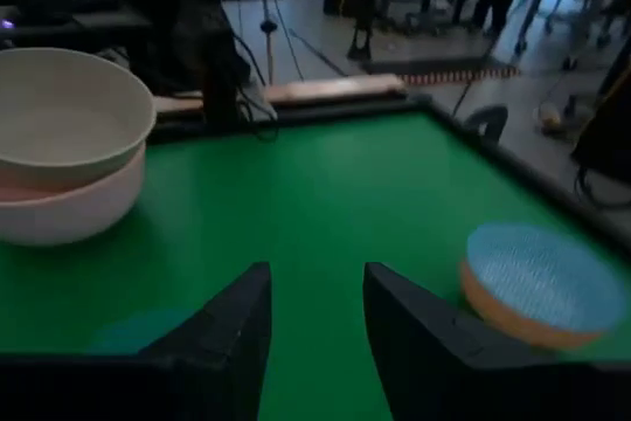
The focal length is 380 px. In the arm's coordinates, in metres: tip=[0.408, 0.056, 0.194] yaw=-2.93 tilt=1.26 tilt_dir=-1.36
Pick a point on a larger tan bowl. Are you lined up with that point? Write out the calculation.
Larger tan bowl: at (34, 204)
Spot straight below the gripper: below the picture
Error right in the picture ~ -0.208 m
Error up in the picture ~ 0.164 m
Picture right, in the arm's axes = (cos(yaw), sin(yaw)) = (cos(-2.93), sin(-2.93)) = (-0.978, -0.210)
Picture up, in the arm's axes = (-sin(yaw), cos(yaw)) = (0.210, -0.978)
Move = error right * picture right + error up * picture up = -0.208 * (-0.978, -0.210) + 0.164 * (0.210, -0.978) = (0.238, -0.117) m
New position = tip + move = (0.408, 0.056) + (0.238, -0.117) = (0.646, -0.061) m
Length of the move = sqrt(0.238**2 + (-0.117)**2) = 0.265 m
Lined up (within 0.02 m)? 0.265 >= 0.02, so no
